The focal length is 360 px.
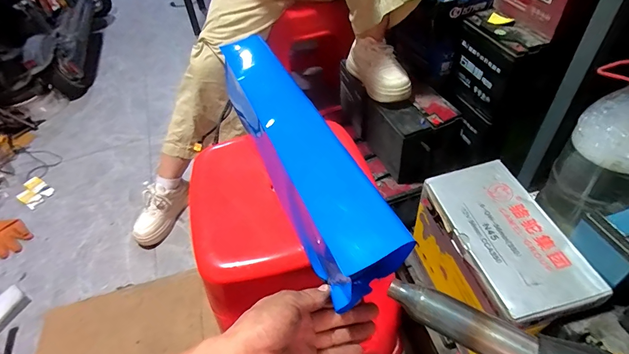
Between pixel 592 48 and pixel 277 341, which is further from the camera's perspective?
pixel 592 48

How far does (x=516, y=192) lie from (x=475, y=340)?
36.1cm

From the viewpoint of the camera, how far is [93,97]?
1.645 metres

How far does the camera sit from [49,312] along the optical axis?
0.946m

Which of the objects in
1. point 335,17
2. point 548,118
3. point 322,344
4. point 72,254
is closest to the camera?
point 322,344

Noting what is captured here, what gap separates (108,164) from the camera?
130.2cm

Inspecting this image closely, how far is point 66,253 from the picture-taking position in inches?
42.73

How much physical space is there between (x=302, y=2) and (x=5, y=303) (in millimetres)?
1166

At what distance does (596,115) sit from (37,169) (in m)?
1.644

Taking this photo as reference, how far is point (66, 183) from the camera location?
4.200ft

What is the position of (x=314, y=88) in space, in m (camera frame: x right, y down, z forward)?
(-0.001, -0.409, 1.660)

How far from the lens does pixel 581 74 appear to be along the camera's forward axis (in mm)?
655

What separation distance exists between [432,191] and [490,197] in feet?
0.287

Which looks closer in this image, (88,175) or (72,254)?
(72,254)

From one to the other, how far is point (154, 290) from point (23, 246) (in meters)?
0.498

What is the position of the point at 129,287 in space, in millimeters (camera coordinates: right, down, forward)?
(-510, 305, 983)

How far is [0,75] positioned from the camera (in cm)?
142.0

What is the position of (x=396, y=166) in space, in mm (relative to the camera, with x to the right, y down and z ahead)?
(203, -27, 886)

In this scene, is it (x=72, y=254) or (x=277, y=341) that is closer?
(x=277, y=341)

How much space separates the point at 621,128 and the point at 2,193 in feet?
5.492

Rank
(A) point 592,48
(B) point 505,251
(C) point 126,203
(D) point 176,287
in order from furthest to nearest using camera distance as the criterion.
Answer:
1. (C) point 126,203
2. (D) point 176,287
3. (A) point 592,48
4. (B) point 505,251

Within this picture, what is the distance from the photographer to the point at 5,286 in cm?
103.3

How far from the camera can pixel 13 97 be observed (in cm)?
152.7
